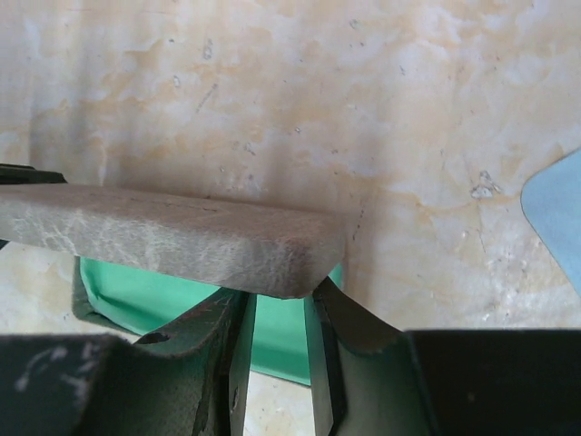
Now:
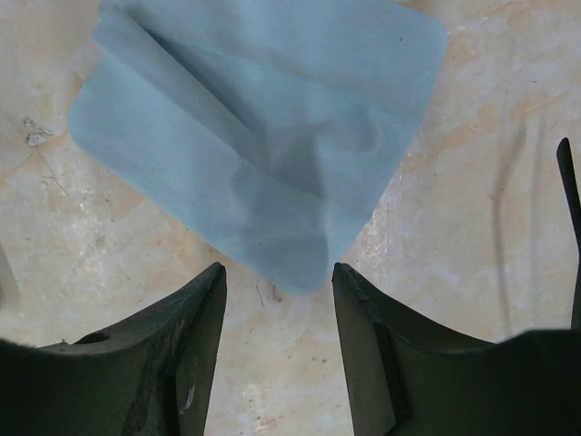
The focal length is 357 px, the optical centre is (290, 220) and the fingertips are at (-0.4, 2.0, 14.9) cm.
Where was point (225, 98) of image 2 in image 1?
out of view
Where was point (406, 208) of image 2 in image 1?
out of view
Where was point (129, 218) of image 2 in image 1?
[538, 295]
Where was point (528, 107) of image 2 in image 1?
out of view
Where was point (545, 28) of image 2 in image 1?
out of view
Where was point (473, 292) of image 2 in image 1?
out of view
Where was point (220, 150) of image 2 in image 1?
out of view
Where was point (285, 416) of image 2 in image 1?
out of view
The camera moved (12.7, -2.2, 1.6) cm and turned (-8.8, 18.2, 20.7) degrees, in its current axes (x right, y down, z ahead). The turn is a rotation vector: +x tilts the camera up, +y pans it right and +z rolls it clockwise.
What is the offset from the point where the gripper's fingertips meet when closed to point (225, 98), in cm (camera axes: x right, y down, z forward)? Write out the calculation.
Same point in image 1: out of view, so can't triangulate
Depth by eye ≈ 14.7 cm
Right of the camera = (x - centre x) × depth / focal length = (225 - 290) × 14.7 / 357 = -2.7 cm
Down from the camera = (y - centre y) × depth / focal length = (98 - 220) × 14.7 / 357 = -5.0 cm
From the fingertips = (right, down, depth) - fingertips = (-2.7, -5.0, 14.7) - (-0.4, 2.0, 14.9) = (-2.3, -7.0, -0.2) cm
Between the fingers? no
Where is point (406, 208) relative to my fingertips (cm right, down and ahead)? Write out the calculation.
Same point in image 1: out of view, so can't triangulate
Depth by eye ≈ 16.4 cm
Right of the camera = (x - centre x) × depth / focal length = (406 - 290) × 16.4 / 357 = 5.3 cm
Down from the camera = (y - centre y) × depth / focal length = (208 - 220) × 16.4 / 357 = -0.6 cm
From the fingertips = (right, down, depth) - fingertips = (5.3, -0.6, 16.4) - (-0.4, 2.0, 14.9) = (5.7, -2.6, 1.5) cm
Between the fingers? no
